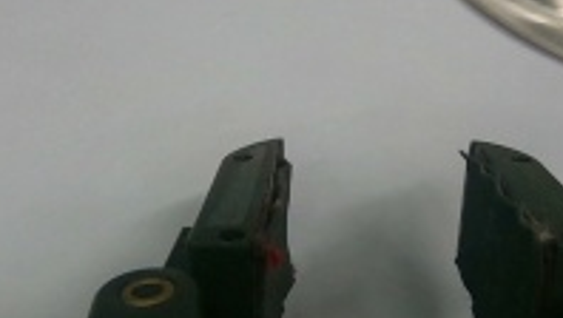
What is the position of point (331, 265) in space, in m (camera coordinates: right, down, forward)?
(0.010, 0.020, 0.116)

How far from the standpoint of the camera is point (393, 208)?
0.402ft

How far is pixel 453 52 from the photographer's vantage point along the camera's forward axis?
146mm

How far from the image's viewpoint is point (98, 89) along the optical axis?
0.140 metres

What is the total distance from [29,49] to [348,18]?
0.075 m

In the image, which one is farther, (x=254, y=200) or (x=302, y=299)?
(x=302, y=299)

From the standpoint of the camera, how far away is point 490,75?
142mm

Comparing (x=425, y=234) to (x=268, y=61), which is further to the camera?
(x=268, y=61)

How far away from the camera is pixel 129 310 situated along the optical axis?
63 millimetres

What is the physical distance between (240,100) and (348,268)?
4.6 centimetres

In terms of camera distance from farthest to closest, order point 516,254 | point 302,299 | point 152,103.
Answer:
point 152,103 > point 302,299 > point 516,254

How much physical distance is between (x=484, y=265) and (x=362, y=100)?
0.063 metres

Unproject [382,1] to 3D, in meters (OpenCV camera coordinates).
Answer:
(0.026, -0.040, 0.156)

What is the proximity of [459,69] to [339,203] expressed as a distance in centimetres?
4.7

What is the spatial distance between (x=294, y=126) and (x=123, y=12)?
0.053 metres

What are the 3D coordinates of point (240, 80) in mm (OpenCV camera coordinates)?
(-9, -18, 141)

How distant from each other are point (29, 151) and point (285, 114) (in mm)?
54

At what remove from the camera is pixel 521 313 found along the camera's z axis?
0.230 feet

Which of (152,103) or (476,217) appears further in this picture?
(152,103)

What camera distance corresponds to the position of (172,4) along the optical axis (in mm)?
155

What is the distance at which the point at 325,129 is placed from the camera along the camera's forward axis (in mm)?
134

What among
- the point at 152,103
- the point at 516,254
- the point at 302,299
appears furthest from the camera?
the point at 152,103

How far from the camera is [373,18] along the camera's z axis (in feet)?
0.499
